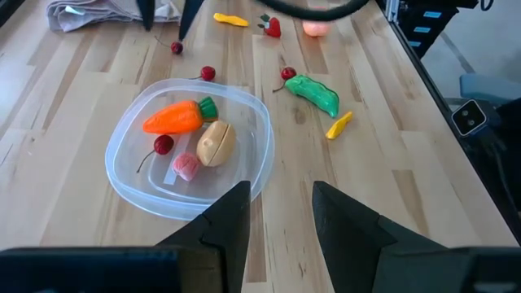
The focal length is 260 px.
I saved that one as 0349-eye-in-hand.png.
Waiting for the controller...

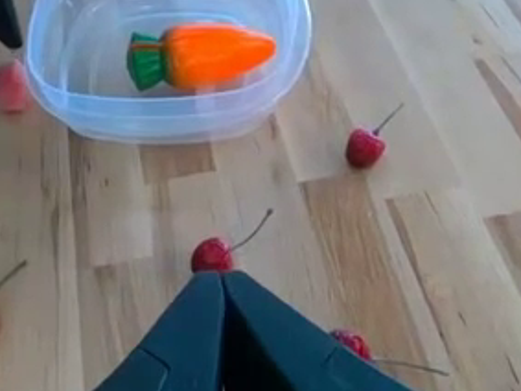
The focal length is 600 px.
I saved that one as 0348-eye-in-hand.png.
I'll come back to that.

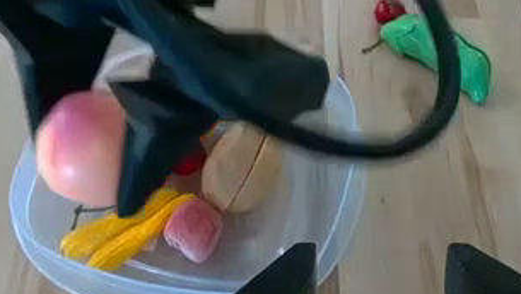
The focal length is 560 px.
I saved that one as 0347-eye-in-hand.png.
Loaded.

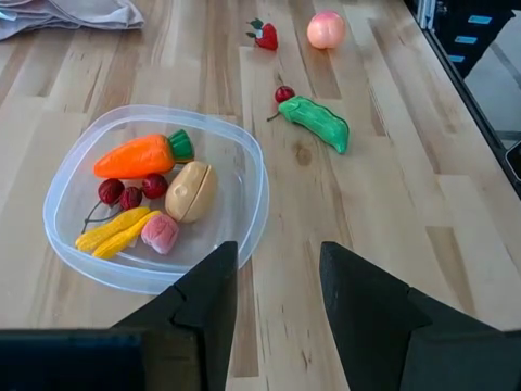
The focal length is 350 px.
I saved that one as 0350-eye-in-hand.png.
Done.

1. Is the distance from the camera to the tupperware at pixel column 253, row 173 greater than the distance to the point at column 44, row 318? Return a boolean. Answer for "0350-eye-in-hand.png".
True
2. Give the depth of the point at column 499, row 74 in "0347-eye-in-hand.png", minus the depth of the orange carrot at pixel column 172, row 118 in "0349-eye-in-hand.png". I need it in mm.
110 millimeters.
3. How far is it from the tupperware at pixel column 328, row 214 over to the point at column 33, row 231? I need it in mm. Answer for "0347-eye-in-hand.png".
Approximately 164 millimeters.
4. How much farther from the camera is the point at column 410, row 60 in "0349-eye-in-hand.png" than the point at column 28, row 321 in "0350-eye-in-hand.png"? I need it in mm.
244 millimeters.
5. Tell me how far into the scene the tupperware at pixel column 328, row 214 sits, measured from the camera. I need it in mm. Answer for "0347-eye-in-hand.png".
Approximately 331 millimeters.
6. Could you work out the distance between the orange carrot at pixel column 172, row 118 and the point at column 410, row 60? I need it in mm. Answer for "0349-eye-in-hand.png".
Approximately 455 millimeters.
